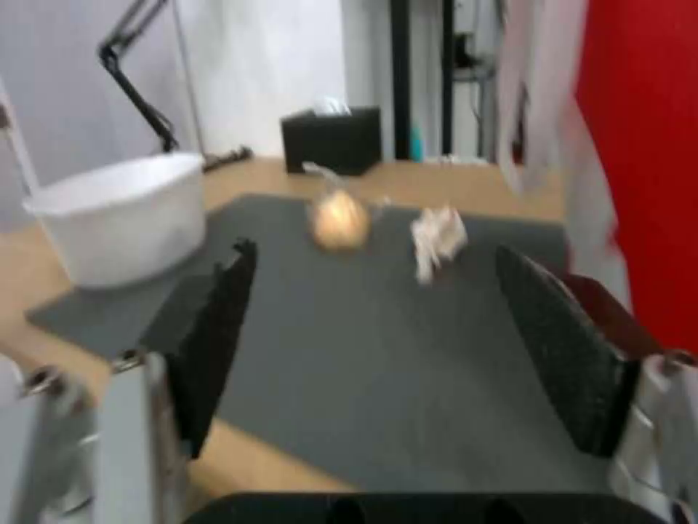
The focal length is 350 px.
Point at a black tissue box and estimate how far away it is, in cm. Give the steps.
Location: (342, 143)
Edge pixels: (283, 144), (380, 140)
Span in the image = √((380 − 283)² + (144 − 140)²) = 97 px
Real span ≈ 22.4 cm
Depth = focal length × real span / span in the image = 350 × 22.4 / 97 = 80.8 cm
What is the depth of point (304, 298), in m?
0.412
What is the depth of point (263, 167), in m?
0.928
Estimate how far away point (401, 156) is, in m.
0.983
